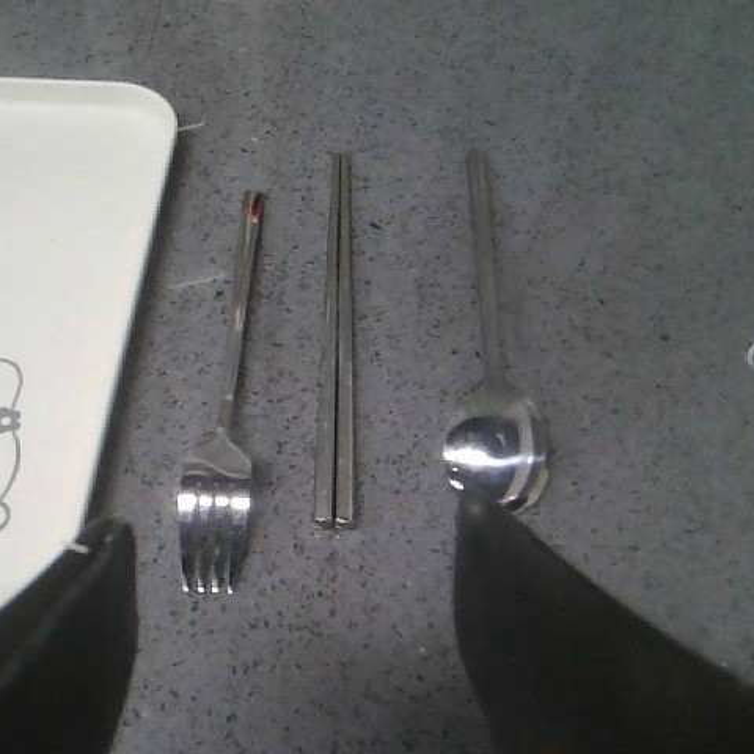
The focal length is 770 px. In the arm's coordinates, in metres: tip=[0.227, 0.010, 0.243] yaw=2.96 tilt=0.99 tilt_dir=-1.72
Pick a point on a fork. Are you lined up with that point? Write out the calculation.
Fork: pixel (217, 475)
Spot straight below the gripper: (326, 745)
Error right in the picture ≈ -0.035 m
Error up in the picture ≈ 0.083 m
Picture right, in the arm's axes = (cos(yaw), sin(yaw)) = (cos(2.96), sin(2.96)) = (-0.984, 0.181)
Picture up, in the arm's axes = (-sin(yaw), cos(yaw)) = (-0.181, -0.984)
Move = error right × picture right + error up × picture up = -0.035 × (-0.984, 0.181) + 0.083 × (-0.181, -0.984) = (0.019, -0.088) m
New position = tip + move = (0.227, 0.010) + (0.019, -0.088) = (0.246, -0.078) m
Length of the move = √(0.019² + (-0.088)²) = 0.090 m
Lined up (within 0.02 m)? 0.090 ≥ 0.02, so no
